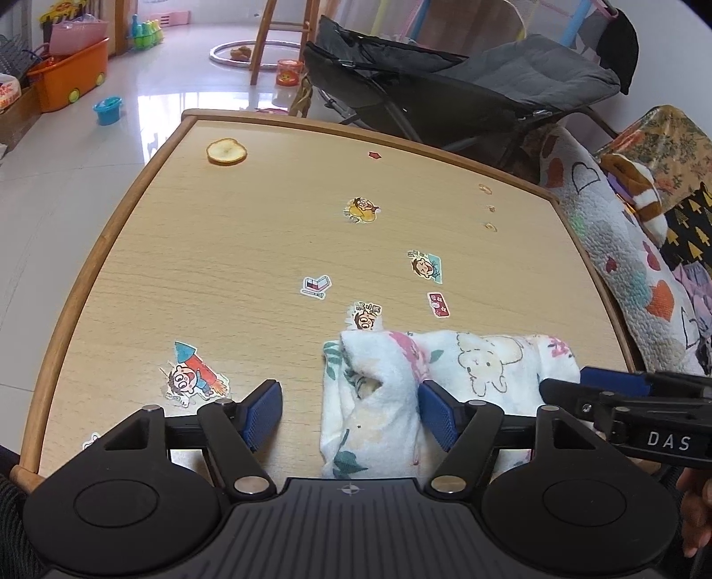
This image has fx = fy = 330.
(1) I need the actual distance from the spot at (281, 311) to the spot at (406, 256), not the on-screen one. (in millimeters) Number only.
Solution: 108
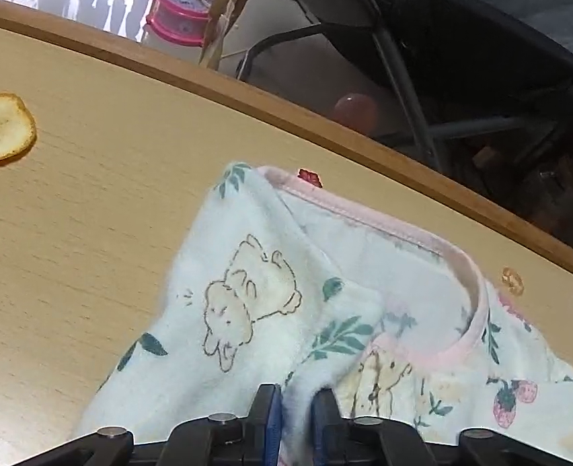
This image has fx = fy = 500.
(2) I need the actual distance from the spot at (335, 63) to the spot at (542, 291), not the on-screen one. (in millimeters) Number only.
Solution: 1003
